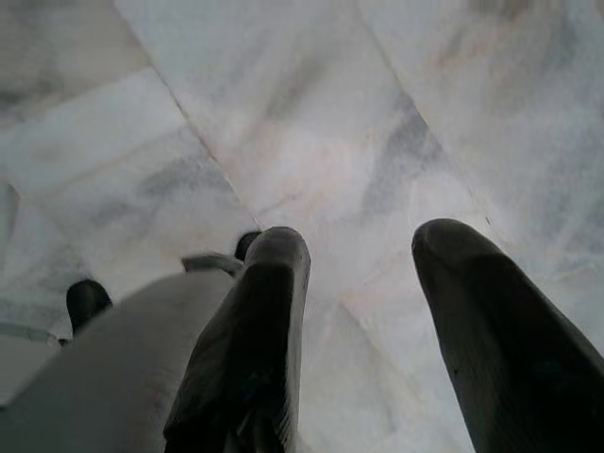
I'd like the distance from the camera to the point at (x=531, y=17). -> 616 millimeters.
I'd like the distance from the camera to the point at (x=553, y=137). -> 628 millimeters.
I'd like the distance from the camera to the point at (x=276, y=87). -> 620 millimeters.
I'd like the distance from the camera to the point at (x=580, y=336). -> 61 millimeters.
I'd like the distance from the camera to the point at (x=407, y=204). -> 636 millimeters.
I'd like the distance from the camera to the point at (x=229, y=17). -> 612 millimeters.
